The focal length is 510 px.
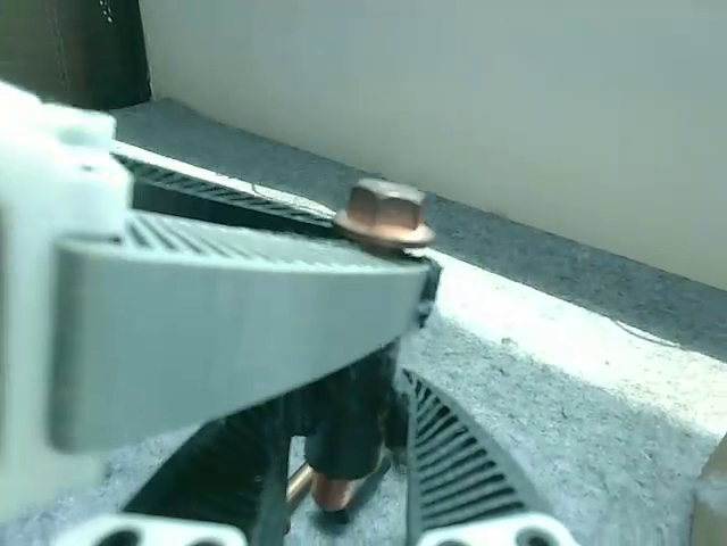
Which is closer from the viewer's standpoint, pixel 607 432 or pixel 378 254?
pixel 378 254

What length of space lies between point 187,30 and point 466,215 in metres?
0.427

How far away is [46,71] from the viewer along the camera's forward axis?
0.630 metres

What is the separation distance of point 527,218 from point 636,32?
172 millimetres

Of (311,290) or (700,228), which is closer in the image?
(311,290)

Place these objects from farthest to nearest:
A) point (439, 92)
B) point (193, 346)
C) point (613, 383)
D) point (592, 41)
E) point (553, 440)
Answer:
point (439, 92) → point (592, 41) → point (613, 383) → point (553, 440) → point (193, 346)

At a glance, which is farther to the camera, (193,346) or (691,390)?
(691,390)

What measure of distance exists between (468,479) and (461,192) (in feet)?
1.470

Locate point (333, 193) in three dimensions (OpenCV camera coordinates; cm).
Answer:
(-4.3, -7.9, 50.8)

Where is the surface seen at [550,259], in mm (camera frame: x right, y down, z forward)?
(147, -12, 435)

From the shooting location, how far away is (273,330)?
0.210 feet

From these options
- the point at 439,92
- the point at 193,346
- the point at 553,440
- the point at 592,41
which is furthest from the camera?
the point at 439,92

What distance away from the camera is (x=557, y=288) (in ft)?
1.308

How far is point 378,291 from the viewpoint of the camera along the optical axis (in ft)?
0.273

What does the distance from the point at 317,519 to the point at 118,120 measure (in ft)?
1.932

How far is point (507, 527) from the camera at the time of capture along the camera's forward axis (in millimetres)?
73

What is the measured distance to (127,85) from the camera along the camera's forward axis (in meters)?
0.701

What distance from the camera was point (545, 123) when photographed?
0.441m

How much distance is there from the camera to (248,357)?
6.2 cm

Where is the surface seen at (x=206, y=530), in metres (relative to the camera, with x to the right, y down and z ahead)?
(-0.024, 0.036, 0.071)

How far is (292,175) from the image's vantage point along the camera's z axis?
1.771 feet

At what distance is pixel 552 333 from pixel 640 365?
56 mm

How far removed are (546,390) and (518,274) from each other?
12.8cm
